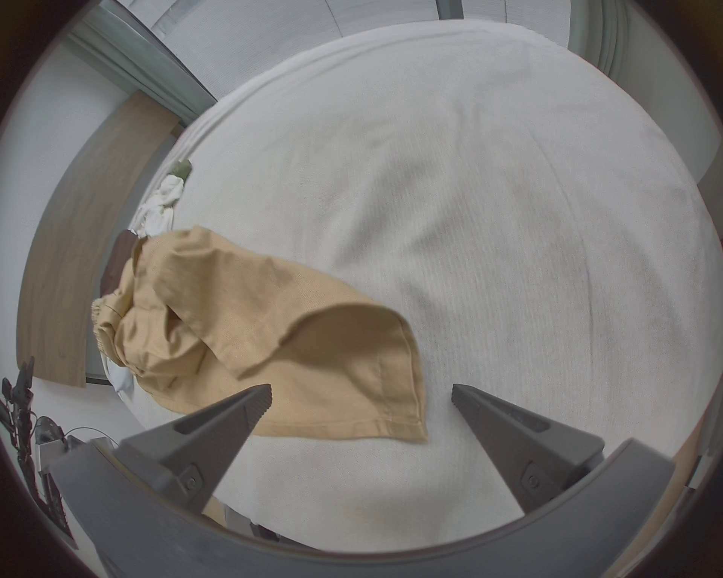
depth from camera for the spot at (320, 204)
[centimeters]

16.1 centimeters

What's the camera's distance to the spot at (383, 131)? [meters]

0.159 meters

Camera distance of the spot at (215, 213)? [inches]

9.0 inches

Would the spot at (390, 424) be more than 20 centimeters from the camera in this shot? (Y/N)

N

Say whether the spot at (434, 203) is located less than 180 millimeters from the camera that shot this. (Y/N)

Y

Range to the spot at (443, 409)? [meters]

0.096 meters

